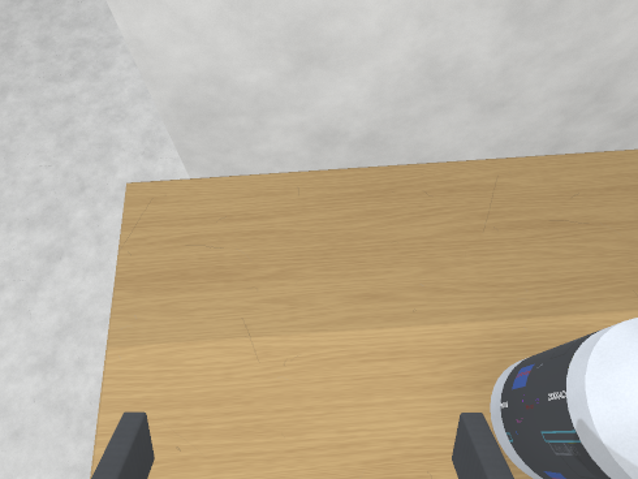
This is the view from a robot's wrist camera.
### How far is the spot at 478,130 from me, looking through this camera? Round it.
About 50 centimeters.

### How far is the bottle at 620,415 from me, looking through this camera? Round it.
About 15 centimeters.

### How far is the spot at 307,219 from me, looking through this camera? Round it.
About 30 centimeters.

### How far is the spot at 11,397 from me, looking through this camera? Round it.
About 102 centimeters.

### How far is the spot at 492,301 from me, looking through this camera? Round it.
About 27 centimeters.

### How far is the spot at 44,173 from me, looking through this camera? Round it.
About 128 centimeters.

